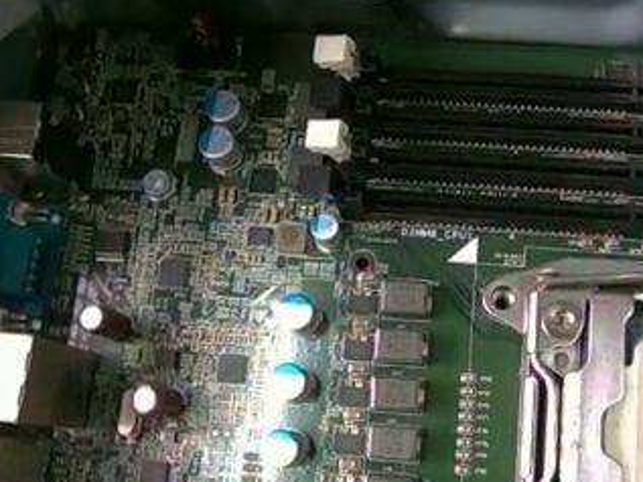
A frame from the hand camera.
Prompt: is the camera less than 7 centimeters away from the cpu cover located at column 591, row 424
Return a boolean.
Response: false

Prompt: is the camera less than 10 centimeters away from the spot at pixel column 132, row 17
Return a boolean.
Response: false

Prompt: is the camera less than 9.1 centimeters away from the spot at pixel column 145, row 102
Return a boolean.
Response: false

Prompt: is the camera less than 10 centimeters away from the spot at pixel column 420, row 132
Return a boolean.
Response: false

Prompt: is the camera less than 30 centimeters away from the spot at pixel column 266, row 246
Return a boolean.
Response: true

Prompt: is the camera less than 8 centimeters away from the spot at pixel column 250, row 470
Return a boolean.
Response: false

